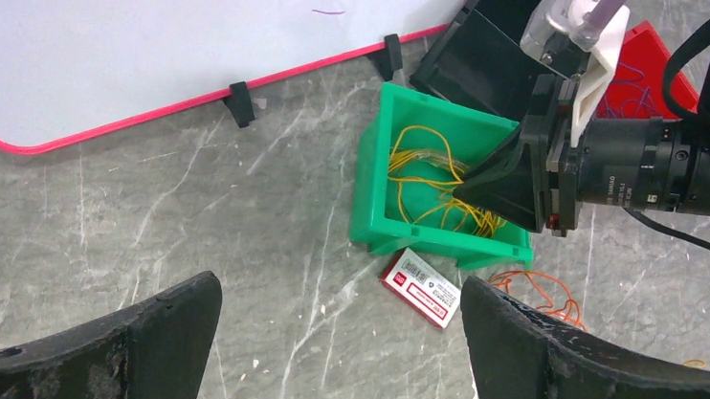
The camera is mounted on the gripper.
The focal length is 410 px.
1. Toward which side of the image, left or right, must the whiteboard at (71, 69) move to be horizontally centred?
right
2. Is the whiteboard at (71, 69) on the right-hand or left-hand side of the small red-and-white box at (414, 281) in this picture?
left
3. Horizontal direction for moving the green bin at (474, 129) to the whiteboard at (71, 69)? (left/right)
left
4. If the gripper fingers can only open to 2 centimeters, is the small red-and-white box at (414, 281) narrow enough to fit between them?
no
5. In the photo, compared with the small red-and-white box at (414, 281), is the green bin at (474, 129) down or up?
up
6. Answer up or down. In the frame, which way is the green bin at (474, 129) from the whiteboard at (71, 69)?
down
